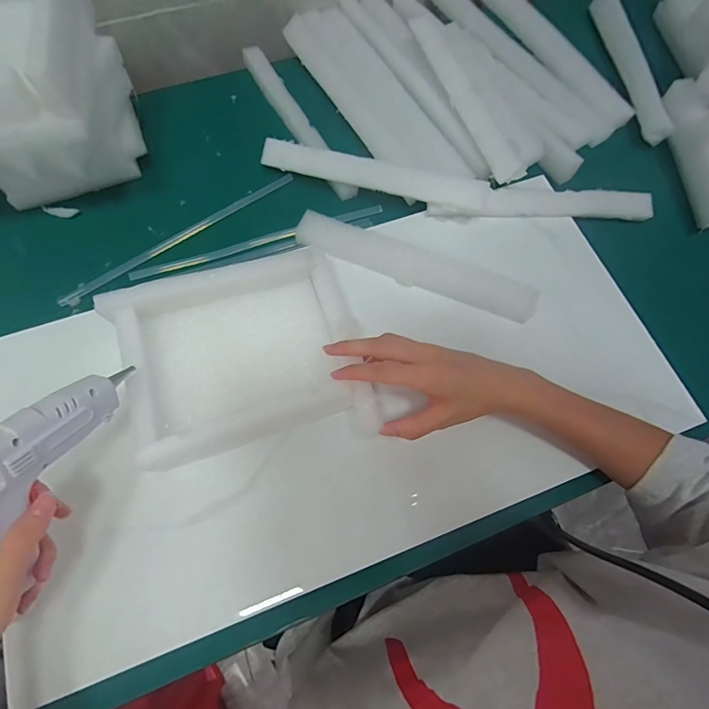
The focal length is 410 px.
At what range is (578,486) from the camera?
1.176 feet

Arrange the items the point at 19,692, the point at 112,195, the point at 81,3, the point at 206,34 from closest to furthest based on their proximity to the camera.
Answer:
the point at 19,692 → the point at 81,3 → the point at 112,195 → the point at 206,34

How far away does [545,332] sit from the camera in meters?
0.399

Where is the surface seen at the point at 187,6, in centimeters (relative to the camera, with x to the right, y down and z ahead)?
(-19.2, -40.0, 47.7)

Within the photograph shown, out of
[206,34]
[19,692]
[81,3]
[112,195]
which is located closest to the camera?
[19,692]

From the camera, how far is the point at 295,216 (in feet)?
1.500

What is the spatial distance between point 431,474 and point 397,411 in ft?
0.201

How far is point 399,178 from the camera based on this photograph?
1.426ft

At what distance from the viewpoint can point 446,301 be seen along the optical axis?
41.2 centimetres

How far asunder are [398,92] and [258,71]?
6.79 inches

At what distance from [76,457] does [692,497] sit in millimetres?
474

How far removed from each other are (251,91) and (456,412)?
458 millimetres

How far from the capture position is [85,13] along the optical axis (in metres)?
0.375

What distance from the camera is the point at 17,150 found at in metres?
0.342

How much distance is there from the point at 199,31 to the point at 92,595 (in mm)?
600

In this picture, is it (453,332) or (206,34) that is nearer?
(453,332)

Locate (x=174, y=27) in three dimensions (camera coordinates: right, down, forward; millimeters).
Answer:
(-214, -389, 493)

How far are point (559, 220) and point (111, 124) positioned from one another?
1.531 ft

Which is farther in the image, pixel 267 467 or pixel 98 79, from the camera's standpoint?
pixel 98 79

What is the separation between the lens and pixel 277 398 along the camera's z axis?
352mm

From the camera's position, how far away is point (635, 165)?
0.486 meters

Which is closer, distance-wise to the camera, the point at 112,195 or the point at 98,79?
the point at 98,79

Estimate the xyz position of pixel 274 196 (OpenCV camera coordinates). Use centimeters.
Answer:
(-8.8, -17.3, 45.5)
